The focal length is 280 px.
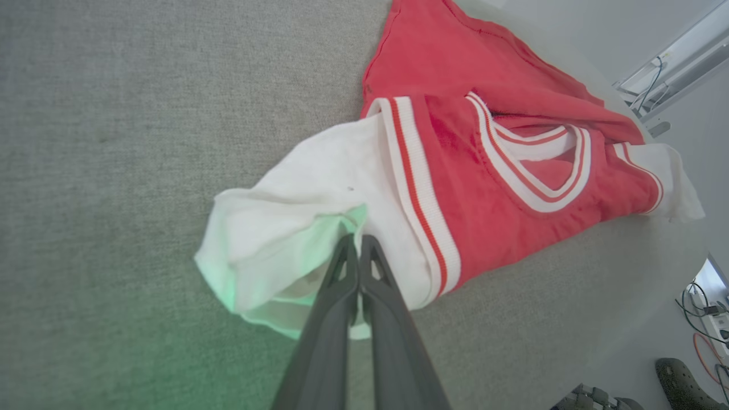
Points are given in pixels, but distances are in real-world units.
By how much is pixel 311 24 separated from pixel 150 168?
12.2cm

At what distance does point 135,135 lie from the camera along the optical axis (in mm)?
107

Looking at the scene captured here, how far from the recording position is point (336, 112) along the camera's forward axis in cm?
14.5

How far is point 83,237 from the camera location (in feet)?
0.293

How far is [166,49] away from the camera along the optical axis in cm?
12.8

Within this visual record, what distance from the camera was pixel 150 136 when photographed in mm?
109

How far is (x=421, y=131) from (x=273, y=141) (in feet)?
0.237

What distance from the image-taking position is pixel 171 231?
9.9 centimetres

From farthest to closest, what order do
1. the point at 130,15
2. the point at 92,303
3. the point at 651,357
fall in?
the point at 651,357 → the point at 130,15 → the point at 92,303

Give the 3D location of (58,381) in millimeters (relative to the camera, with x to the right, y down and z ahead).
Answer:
(-87, 53, 75)

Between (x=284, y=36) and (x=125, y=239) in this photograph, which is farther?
(x=284, y=36)

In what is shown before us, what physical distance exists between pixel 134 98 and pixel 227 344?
10.5 cm

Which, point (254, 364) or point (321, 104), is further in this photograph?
point (321, 104)

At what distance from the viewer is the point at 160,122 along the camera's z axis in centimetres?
11.2

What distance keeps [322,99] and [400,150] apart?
0.050 meters

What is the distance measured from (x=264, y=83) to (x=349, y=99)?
4.4 centimetres

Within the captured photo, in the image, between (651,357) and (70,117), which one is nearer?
(70,117)

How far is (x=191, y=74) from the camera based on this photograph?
126 mm

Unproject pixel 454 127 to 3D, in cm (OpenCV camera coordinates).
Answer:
(5.4, -4.1, 16.2)

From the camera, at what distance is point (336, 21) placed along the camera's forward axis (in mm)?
174

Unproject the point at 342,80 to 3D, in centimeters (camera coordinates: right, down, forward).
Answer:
(-1.1, -6.5, 15.5)

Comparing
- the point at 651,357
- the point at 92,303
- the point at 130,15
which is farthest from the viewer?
the point at 651,357
